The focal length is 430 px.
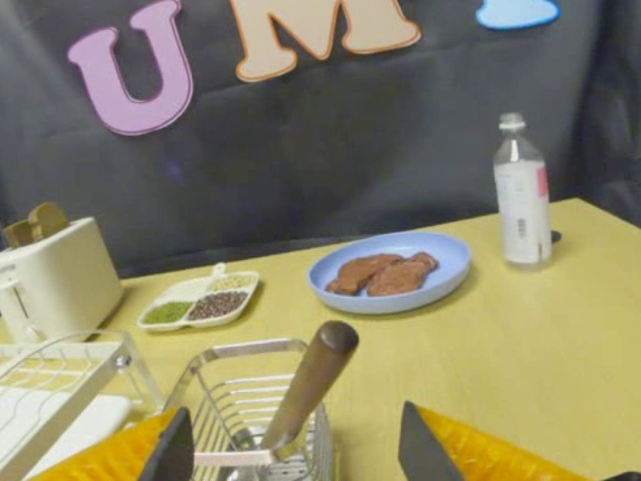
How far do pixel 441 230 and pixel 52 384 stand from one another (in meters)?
0.603

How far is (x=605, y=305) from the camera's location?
1.141ft

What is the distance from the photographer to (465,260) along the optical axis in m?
0.471

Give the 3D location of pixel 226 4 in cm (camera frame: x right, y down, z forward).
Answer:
(-17.6, -52.9, 69.8)

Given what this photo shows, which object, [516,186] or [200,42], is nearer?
[516,186]

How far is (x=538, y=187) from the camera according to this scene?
0.421 meters

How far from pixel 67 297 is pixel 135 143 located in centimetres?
47.0

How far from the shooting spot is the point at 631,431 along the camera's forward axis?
0.196m

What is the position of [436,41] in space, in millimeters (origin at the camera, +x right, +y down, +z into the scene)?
(214, -415, 679)

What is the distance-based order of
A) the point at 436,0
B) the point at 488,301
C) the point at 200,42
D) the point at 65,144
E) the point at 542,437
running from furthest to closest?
the point at 65,144, the point at 200,42, the point at 436,0, the point at 488,301, the point at 542,437

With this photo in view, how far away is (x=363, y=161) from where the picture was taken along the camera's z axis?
0.787 metres

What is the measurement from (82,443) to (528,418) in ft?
1.139

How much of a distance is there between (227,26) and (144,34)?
0.611ft

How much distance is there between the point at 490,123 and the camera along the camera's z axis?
2.307ft

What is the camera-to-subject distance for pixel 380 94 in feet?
2.415

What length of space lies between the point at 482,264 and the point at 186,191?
0.609 metres

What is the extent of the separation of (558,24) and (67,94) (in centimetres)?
102.6

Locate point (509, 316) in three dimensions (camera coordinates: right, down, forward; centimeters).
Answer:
(18.3, 8.3, 37.8)

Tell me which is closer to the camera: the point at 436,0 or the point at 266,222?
the point at 436,0

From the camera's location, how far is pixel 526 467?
0.090 m

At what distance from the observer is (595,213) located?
0.579m

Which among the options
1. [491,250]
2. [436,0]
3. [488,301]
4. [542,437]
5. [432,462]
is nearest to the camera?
[432,462]

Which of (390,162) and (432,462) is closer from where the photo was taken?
(432,462)
